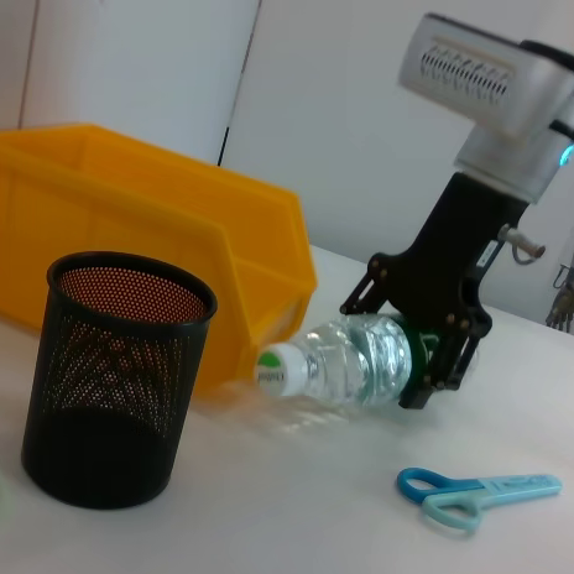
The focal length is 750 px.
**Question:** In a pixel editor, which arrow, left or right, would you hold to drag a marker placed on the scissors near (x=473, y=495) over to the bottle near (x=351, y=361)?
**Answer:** left

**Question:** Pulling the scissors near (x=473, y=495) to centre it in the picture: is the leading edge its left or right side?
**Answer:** left

